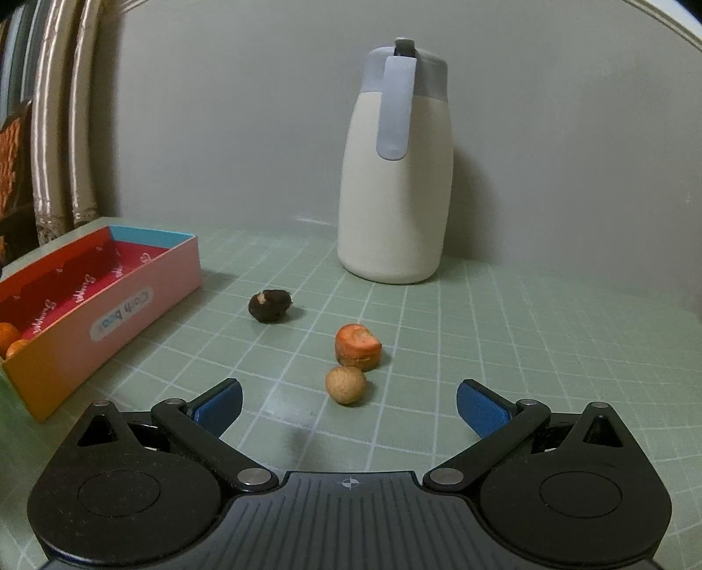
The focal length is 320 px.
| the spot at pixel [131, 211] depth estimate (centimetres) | 63 |
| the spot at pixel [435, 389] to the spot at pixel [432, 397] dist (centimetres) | 1 |
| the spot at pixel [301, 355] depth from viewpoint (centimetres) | 25 |
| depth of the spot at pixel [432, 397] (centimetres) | 22 |
